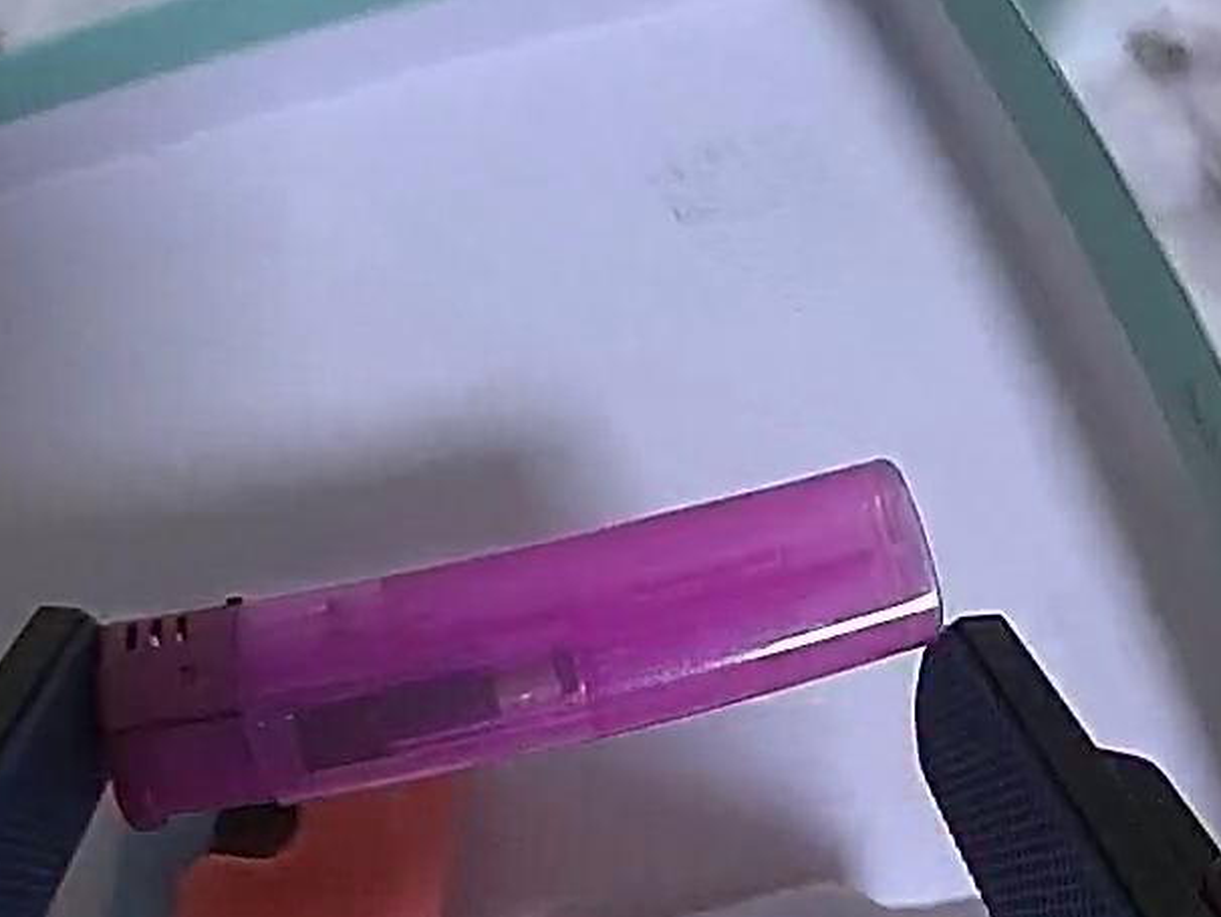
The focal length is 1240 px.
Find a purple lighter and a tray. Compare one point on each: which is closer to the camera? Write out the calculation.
Purple lighter: at (321, 692), depth ≈ 10.8 cm
Tray: at (702, 182), depth ≈ 20.1 cm
Comparison: 10.8 < 20.1
Answer: purple lighter
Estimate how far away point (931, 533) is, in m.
0.172
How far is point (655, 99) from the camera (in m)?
0.208
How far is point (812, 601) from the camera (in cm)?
11.3
